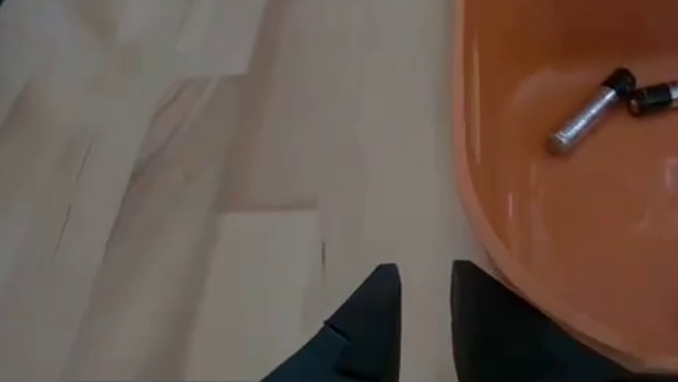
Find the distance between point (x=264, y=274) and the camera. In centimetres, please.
18.3
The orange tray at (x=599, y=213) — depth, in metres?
0.157
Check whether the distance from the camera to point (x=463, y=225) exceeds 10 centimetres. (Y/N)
Y
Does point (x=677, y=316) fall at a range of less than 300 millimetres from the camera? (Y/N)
Y
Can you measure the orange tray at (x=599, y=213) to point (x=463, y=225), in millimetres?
46
